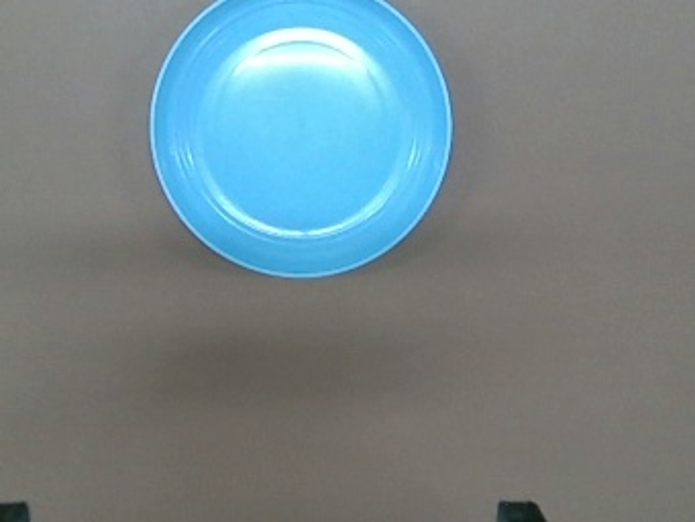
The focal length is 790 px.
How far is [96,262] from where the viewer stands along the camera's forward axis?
54.9 centimetres

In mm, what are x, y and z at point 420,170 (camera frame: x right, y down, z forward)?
(49, -62, 536)

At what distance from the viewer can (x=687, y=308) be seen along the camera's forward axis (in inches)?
23.16

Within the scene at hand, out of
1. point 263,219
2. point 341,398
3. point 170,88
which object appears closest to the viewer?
point 170,88

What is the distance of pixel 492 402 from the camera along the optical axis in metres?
0.59

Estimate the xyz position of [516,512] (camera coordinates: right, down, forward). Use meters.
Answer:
(0.034, 0.050, 0.161)

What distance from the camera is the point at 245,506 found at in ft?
1.97

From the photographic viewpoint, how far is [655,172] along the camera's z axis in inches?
22.18

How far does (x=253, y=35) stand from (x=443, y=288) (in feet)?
0.72

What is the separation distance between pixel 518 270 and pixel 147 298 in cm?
26.5

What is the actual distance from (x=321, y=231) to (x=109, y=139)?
0.519 ft

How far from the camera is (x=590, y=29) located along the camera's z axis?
537 mm

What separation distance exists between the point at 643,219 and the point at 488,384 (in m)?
0.16

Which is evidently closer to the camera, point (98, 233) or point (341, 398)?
point (98, 233)

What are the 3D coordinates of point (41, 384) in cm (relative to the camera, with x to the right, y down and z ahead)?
(-22.2, 8.9, 56.7)

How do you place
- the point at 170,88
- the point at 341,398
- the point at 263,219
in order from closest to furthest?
the point at 170,88
the point at 263,219
the point at 341,398

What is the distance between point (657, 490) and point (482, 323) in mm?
195

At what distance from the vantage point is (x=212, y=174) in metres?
0.54

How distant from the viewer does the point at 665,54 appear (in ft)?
1.79

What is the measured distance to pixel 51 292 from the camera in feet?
1.81

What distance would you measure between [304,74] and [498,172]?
0.496 feet

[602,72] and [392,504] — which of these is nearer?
[602,72]

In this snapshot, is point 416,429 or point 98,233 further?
point 416,429
